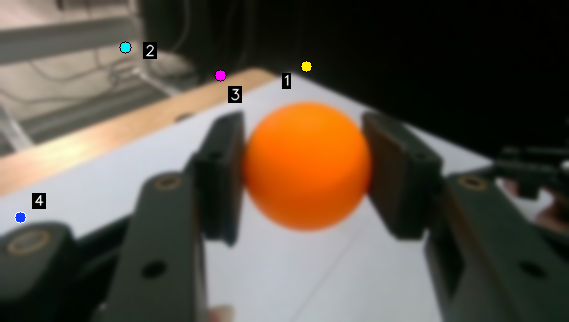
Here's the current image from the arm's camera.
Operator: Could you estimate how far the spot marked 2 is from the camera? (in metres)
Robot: 2.35 m
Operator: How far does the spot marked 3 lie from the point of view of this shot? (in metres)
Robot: 1.95 m
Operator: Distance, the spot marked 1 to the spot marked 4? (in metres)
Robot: 1.41 m
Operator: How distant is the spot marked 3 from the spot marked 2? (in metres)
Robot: 1.02 m
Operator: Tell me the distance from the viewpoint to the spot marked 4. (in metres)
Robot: 0.28 m
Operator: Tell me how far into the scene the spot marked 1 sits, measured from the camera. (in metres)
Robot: 1.52 m
